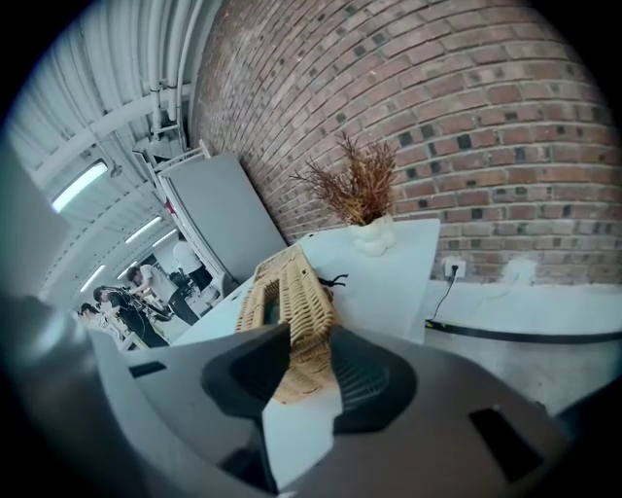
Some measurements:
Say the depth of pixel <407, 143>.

37.3 cm

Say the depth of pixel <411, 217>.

51.9 cm

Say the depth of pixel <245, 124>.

75.6 cm

